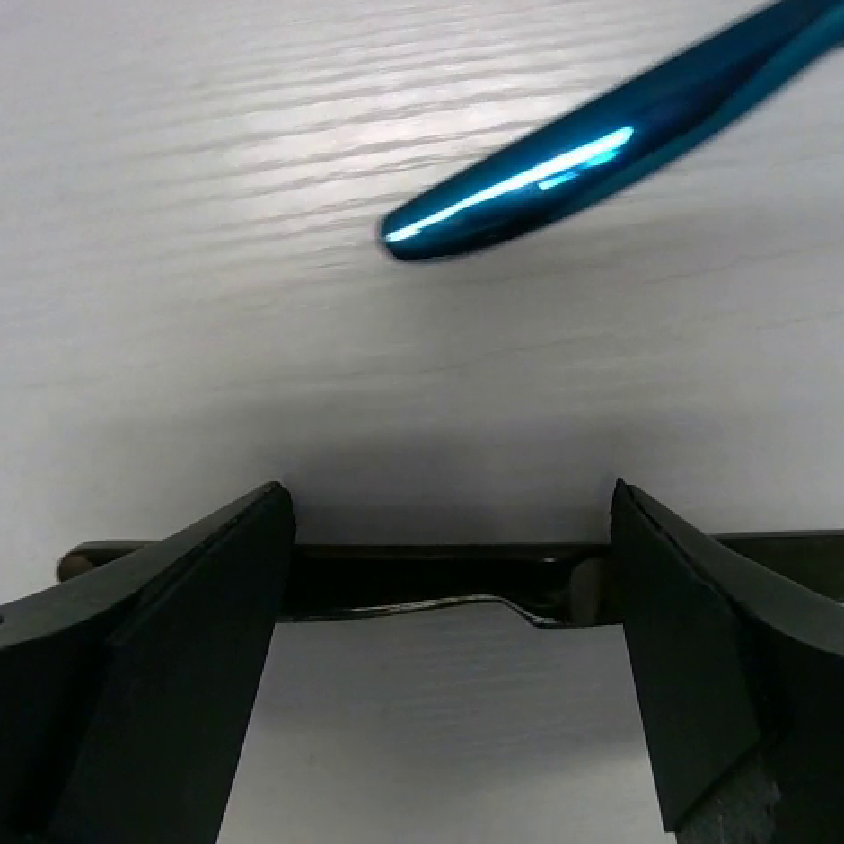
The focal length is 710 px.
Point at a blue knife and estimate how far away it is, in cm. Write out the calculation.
Location: (624, 153)
Edge pixels: (680, 55), (718, 132)
Size in the image = √((718 - 680)² + (132 - 55)²) = 86 px
True size ≈ 1.5 cm
Depth = focal length × true size / size in the image = 710 × 1.5 / 86 = 12.4 cm
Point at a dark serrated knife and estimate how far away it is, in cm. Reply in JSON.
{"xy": [444, 586], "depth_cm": 15.3}
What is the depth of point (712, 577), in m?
0.093
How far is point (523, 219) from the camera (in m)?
0.132
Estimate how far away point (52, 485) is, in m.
0.147
